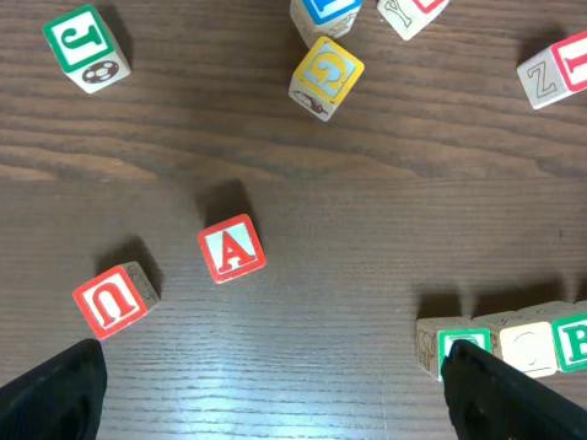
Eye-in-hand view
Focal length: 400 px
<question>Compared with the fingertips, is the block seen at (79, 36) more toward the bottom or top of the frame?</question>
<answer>Top.</answer>
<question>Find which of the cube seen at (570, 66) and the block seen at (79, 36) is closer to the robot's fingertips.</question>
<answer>The block.</answer>
